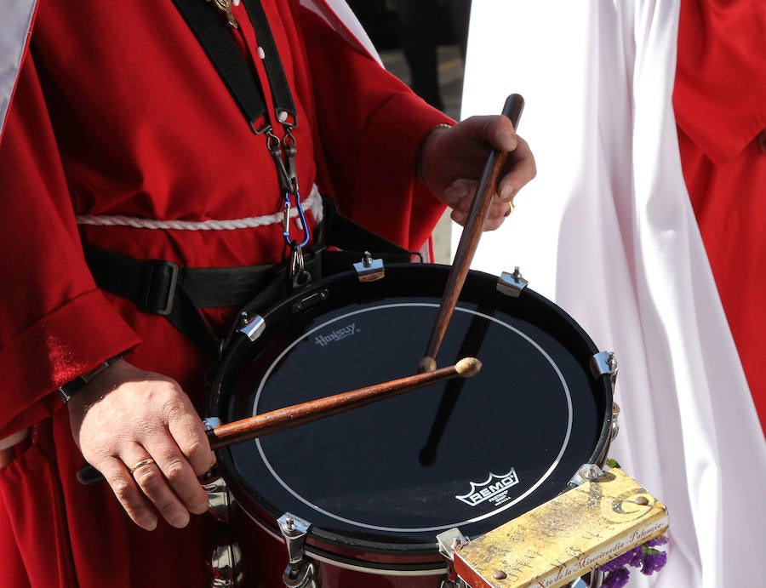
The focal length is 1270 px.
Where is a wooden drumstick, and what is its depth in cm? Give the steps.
Pixel: (316, 408)
Edges: (77, 476), (479, 364)
Size in pixels = sqrt((479 - 77)**2 + (476 - 364)**2) = 417 px
True size ~ 37.1 cm
Depth = focal length * true size / size in pixels = 1270 * 37.1 / 417 = 113.0 cm
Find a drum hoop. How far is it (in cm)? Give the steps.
Pixel: (368, 543)
Edges: (238, 482), (589, 339)
Size in pixels = sqrt((589 - 238)**2 + (482 - 339)**2) = 379 px
True size ~ 34.3 cm
Depth = focal length * true size / size in pixels = 1270 * 34.3 / 379 = 114.9 cm
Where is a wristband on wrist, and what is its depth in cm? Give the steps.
Pixel: (84, 379)
Edges: (60, 396), (121, 353)
Size in pixels = sqrt((121 - 60)**2 + (396 - 353)**2) = 75 px
True size ~ 6.8 cm
Depth = focal length * true size / size in pixels = 1270 * 6.8 / 75 = 115.1 cm
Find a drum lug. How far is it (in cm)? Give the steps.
Pixel: (216, 485)
Edges: (208, 417), (221, 522)
Size in pixels = sqrt((221 - 208)**2 + (522 - 417)**2) = 106 px
True size ~ 9.7 cm
Depth = focal length * true size / size in pixels = 1270 * 9.7 / 106 = 116.2 cm
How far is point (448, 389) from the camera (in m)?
1.235
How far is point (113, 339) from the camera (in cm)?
116.7
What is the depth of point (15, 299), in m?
1.148
